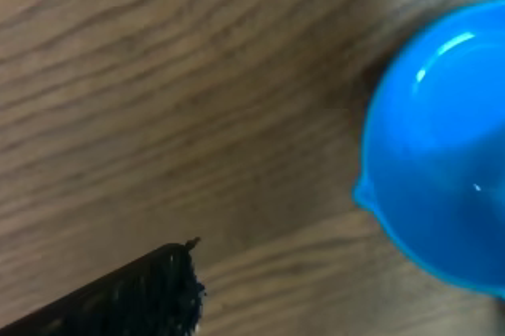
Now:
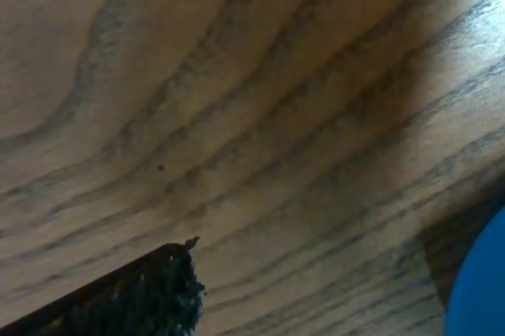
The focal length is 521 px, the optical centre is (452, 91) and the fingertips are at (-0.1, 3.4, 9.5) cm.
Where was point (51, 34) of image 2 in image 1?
out of view
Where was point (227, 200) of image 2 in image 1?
[248, 46]
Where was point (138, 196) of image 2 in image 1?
[195, 43]
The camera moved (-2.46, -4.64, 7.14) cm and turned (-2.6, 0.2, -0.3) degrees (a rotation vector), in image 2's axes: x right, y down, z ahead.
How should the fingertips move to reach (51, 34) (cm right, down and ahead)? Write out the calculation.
Same point in image 1: out of view, so can't triangulate
Depth ≈ 9.5 cm
Right of the camera = (x − centre x) × depth / focal length = (51 − 452) × 9.5 / 521 = -7.3 cm
Down from the camera = (y − centre y) × depth / focal length = (34 − 91) × 9.5 / 521 = -1.0 cm
From the fingertips = (right, down, depth) − fingertips = (-7.3, -1.0, 9.5) − (-0.1, 3.4, 9.5) = (-7.2, -4.4, 0.0) cm
Would closing now pinch that exact spot? no
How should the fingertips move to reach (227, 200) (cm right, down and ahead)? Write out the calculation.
Same point in image 1: (248, 46)
Lens distortion: small
Without the rotation = (248, 46) rotated by (2.6, -0.2, 0.3) degrees = (245, 21)
Parallax in y = 21 − 200 = -179 px
Pixels from centre = 21 − 91 = -70 px
Depth = (focal length × move down − pixels from centre × move ahead) / parallax = (521 × (-4.64) − (-70) × 7.14) / (-179) = (-2417.44 − (-499.8)) / (-179) = -1917.64 / (-179) = 10.7 cm
Right of the camera = (x − centre x) × depth / focal length = (227 − 452) × 10.7 / 521 = -4.6 cm
Down from the camera = (y − centre y) × depth / focal length = (200 − 91) × 10.7 / 521 = 2.2 cm
From the fingertips = (right, down, depth) − fingertips = (-4.6, 2.2, 10.7) − (-0.1, 3.4, 9.5) = (-4.5, -1.2, 1.2) cm
Would closing now pinch that exact spot? no
